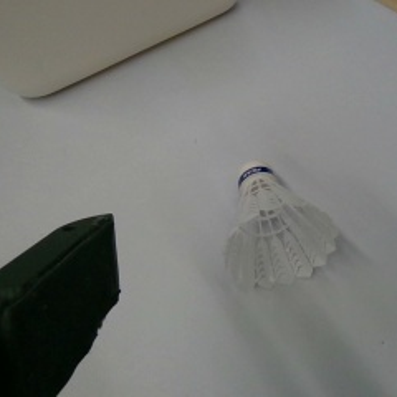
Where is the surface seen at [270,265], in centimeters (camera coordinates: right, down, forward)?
(4.4, 4.1, 21.4)

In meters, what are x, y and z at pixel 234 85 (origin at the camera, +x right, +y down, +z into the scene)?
(0.031, -0.098, 0.310)

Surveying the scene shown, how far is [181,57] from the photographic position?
0.343 meters

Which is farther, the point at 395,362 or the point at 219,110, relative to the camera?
the point at 219,110

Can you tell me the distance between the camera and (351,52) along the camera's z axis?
310 millimetres

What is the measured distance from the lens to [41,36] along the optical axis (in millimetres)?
297

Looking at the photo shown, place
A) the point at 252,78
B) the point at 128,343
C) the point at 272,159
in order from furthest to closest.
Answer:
1. the point at 252,78
2. the point at 272,159
3. the point at 128,343

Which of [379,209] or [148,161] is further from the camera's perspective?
[148,161]

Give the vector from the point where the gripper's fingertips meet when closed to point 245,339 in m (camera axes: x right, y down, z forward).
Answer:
(-0.001, 0.071, 0.086)

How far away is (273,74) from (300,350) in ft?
0.743

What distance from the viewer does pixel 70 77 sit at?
1.087 ft

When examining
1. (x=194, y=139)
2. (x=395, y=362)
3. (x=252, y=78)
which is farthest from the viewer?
(x=252, y=78)

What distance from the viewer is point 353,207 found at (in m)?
0.227

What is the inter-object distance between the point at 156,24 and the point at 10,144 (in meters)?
0.161

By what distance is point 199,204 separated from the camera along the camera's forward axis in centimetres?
25.0

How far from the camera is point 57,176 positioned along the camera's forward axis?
0.289 metres

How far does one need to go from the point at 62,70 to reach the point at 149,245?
18.2 centimetres

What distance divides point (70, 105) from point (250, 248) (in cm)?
21.3

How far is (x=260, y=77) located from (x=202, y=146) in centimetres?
9.0

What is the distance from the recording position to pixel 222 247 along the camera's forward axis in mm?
229

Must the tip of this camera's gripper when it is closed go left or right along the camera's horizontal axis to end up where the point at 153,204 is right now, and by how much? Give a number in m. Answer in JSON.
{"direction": "left", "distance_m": 0.057}

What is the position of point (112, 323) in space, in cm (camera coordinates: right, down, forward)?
(-4.8, 7.2, 21.7)

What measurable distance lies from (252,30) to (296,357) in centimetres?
29.9

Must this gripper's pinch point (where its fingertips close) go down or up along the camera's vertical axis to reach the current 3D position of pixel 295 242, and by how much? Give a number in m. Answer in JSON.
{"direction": "down", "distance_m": 0.021}

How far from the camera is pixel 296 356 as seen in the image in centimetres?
18.4

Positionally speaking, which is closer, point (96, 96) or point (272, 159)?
point (272, 159)

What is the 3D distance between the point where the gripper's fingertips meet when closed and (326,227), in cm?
12.1
